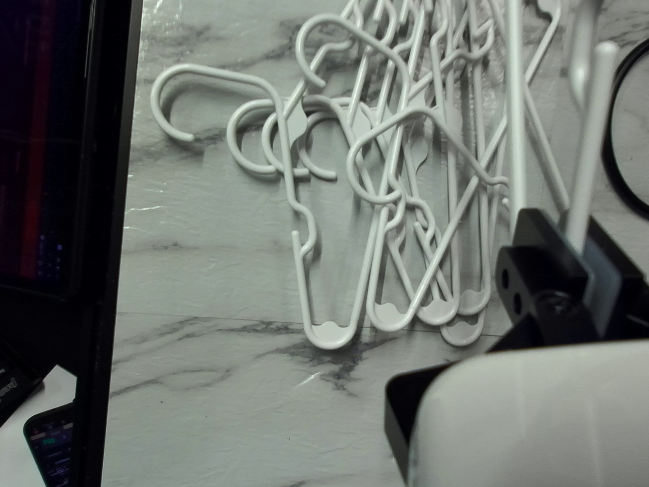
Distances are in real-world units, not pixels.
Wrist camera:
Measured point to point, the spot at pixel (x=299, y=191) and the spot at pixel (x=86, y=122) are 14.1 centimeters apart.
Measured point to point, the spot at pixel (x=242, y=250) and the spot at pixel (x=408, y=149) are 14.4 centimeters apart.
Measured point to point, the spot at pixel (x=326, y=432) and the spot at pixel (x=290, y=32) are 28.9 centimeters apart.
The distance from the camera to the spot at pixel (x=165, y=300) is 32.5 centimeters.
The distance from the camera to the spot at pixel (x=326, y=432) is 35.4 centimeters.
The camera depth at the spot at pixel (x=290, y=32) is 33.9 centimeters.
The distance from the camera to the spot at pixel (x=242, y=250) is 33.6 centimeters.
